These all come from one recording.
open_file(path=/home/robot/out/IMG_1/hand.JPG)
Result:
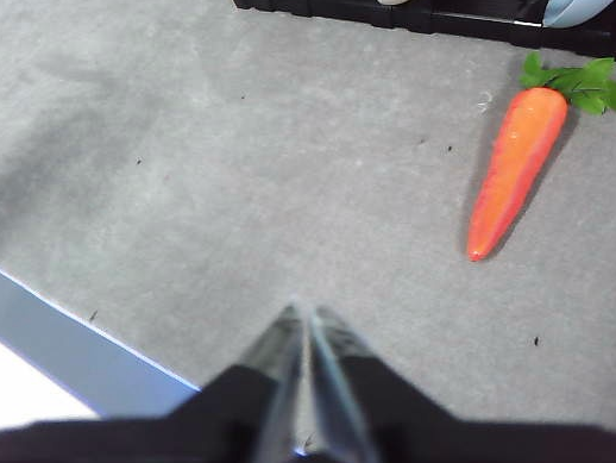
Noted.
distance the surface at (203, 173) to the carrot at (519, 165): 27.5 centimetres
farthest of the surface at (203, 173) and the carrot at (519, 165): the surface at (203, 173)
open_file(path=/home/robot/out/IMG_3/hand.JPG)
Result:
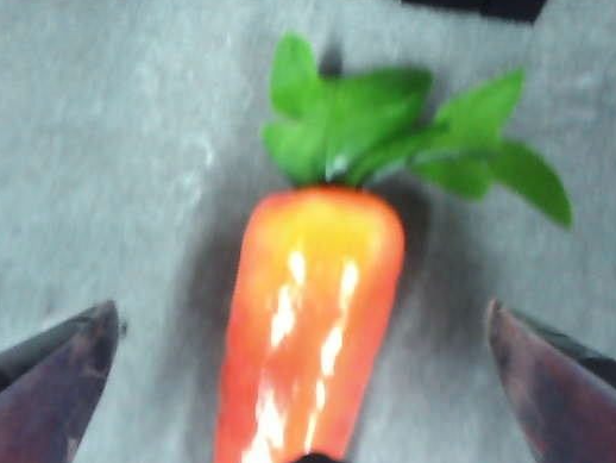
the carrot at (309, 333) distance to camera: 12.1 centimetres
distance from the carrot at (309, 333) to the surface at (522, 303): 6.8 centimetres
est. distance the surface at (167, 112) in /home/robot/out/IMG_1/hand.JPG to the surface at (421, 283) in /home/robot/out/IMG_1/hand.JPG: 32.4 centimetres
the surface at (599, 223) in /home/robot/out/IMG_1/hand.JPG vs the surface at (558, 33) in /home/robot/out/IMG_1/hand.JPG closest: the surface at (599, 223) in /home/robot/out/IMG_1/hand.JPG
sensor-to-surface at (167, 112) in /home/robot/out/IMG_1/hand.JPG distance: 55.4 centimetres
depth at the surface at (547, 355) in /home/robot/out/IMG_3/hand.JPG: 10.9 centimetres
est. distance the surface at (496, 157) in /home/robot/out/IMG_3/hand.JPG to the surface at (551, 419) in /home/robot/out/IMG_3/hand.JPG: 6.4 centimetres
